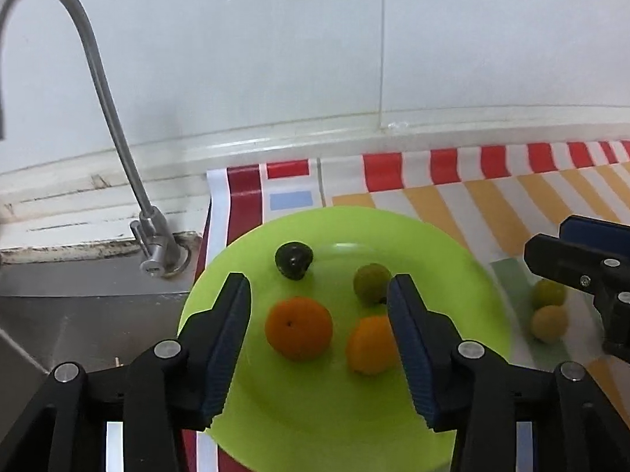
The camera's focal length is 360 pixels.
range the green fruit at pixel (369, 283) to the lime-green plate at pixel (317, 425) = 102 mm
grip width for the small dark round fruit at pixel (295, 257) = 27 mm
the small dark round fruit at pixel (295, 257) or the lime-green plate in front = The lime-green plate
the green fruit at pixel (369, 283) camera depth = 238 mm
